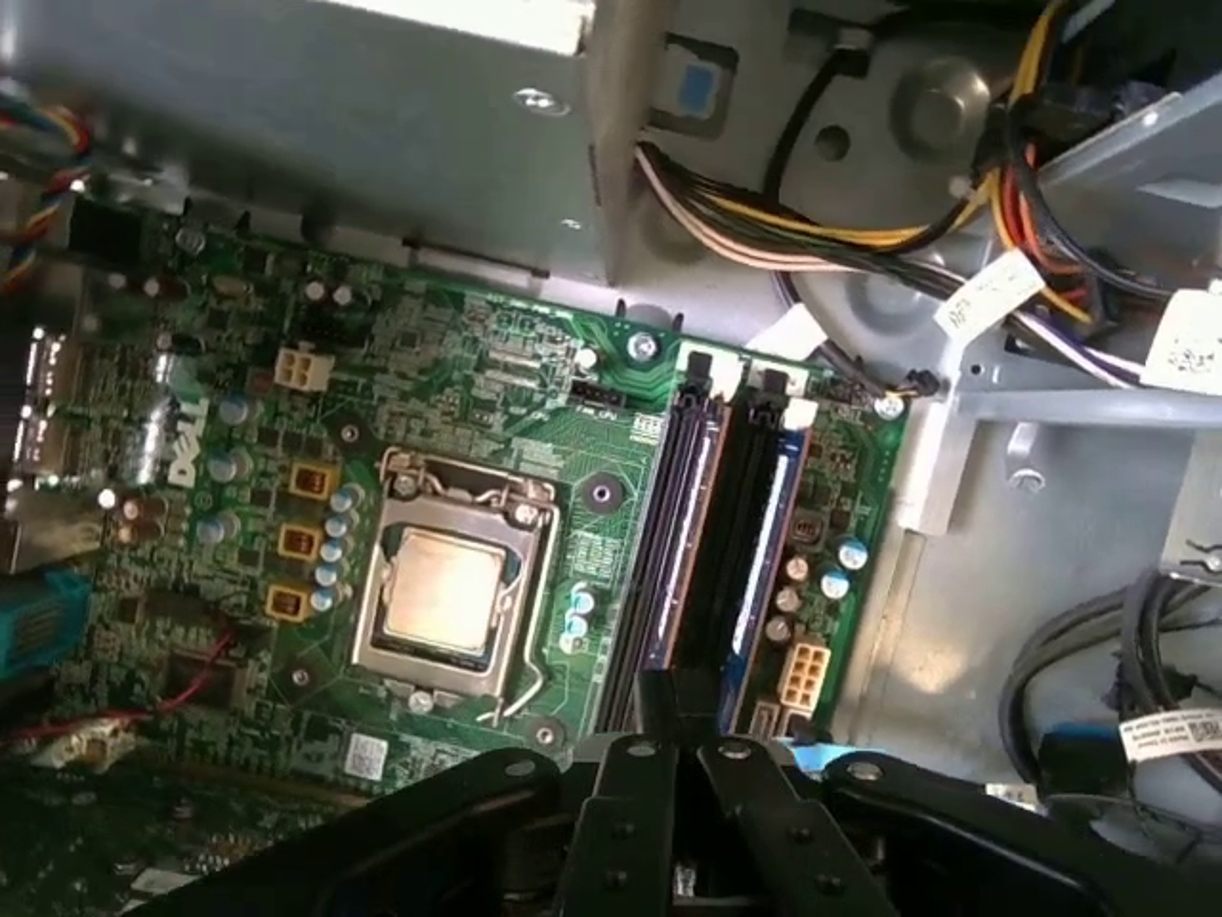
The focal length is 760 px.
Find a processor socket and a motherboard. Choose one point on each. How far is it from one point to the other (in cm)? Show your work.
Processor socket: at (461, 564), depth ≈ 21.5 cm
Motherboard: at (413, 507), depth ≈ 21.5 cm
Gap in the image plane ≈ 2.1 cm
Depth gap = 21.5 − 21.5 = 0.0 cm
Total distance = √(gap in the image plane² + depth gap²) = √(2.1² + 0.0²) = 2.1 cm
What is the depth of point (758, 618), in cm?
19.5
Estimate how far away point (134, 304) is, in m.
0.212
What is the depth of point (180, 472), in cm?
21.9
